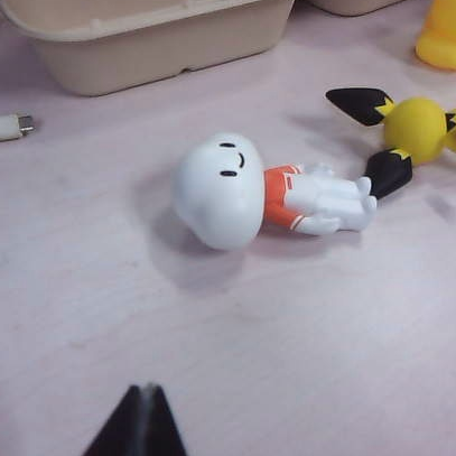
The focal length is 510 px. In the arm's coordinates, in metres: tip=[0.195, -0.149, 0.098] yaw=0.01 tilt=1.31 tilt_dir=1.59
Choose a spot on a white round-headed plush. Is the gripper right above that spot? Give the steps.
White round-headed plush: pixel (222, 191)
Going straight down, the gripper lands: below the image
Offset right in the image ≈ 0.016 m
Offset up in the image ≈ 0.103 m
Image right, in the arm's axes = (cos(yaw), sin(yaw)) = (cos(0.01), sin(0.01)) = (1.000, 0.010)
Image up, in the arm's axes = (-sin(yaw), cos(yaw)) = (-0.010, 1.000)
Move = offset right * image right + offset up * image up = 0.016 * (1.000, 0.010) + 0.103 * (-0.010, 1.000) = (0.015, 0.103) m
New position = tip + move = (0.195, -0.149) + (0.015, 0.103) = (0.210, -0.046) m
Distance to move = sqrt(0.015^2 + 0.103^2) = 0.104 m
Lined up (within 0.02 m)? 0.104 >= 0.02, so no
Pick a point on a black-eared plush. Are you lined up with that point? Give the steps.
Black-eared plush: pixel (424, 128)
Going straight down, the gripper lands: below the image
Offset right in the image ≈ 0.111 m
Offset up in the image ≈ 0.152 m
Image right, in the arm's axes = (cos(yaw), sin(yaw)) = (cos(0.01), sin(0.01)) = (1.000, 0.010)
Image up, in the arm's axes = (-sin(yaw), cos(yaw)) = (-0.010, 1.000)
Move = offset right * image right + offset up * image up = 0.111 * (1.000, 0.010) + 0.152 * (-0.010, 1.000) = (0.109, 0.153) m
New position = tip + move = (0.195, -0.149) + (0.109, 0.153) = (0.304, 0.004) m
Distance to move = sqrt(0.109^2 + 0.153^2) = 0.188 m
Lined up (within 0.02 m)? 0.188 >= 0.02, so no
